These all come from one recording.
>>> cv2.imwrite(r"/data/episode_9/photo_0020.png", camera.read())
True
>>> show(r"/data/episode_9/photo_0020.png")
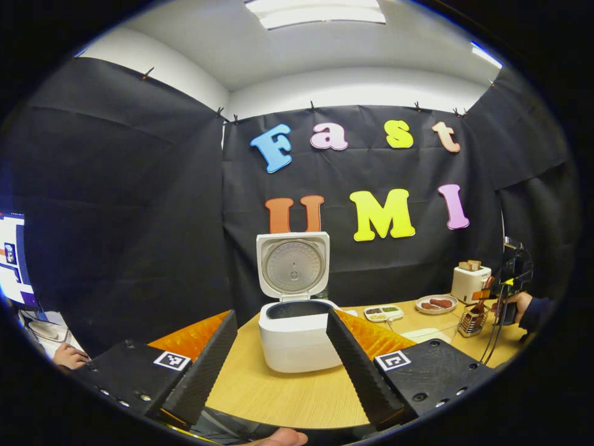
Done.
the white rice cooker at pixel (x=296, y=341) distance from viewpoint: 32.3 cm.
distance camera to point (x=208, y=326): 10.5 cm.
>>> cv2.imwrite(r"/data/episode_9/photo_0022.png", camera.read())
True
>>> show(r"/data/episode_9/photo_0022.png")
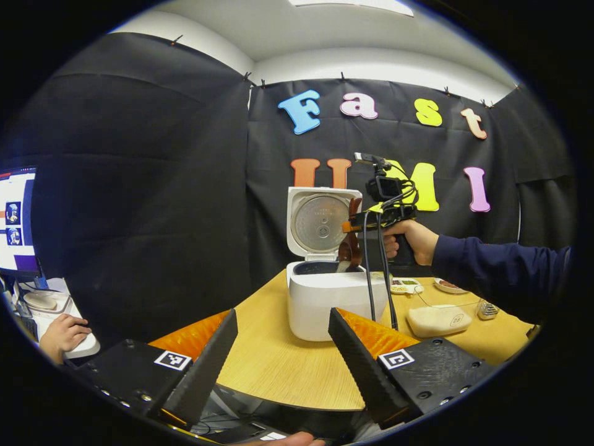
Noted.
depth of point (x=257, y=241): 102.6 cm.
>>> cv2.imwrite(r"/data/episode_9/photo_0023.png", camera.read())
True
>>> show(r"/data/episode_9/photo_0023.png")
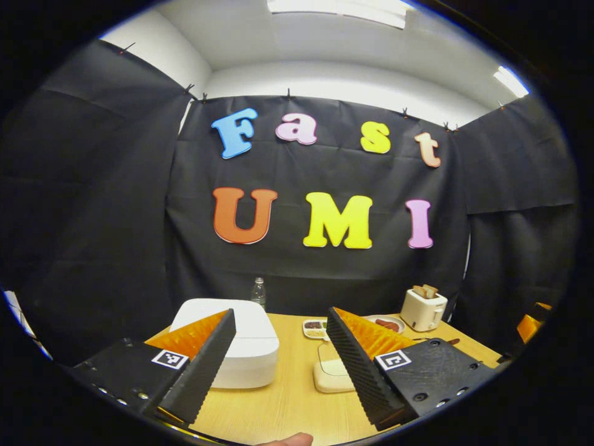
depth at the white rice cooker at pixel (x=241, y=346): 29.3 cm.
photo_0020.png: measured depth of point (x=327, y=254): 61.0 cm.
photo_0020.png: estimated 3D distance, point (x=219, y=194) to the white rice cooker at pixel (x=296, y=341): 93.0 cm.
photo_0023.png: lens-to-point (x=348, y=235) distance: 90.1 cm.
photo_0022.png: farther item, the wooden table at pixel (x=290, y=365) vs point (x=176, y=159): Point (x=176, y=159).
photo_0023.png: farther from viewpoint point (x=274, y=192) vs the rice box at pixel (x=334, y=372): Point (x=274, y=192).
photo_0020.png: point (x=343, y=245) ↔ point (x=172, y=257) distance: 79.9 cm.
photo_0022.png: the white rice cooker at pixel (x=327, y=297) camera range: 33.8 cm.
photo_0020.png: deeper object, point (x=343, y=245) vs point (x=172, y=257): Point (x=343, y=245).
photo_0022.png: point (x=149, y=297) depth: 56.1 cm.
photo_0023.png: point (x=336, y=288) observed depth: 86.3 cm.
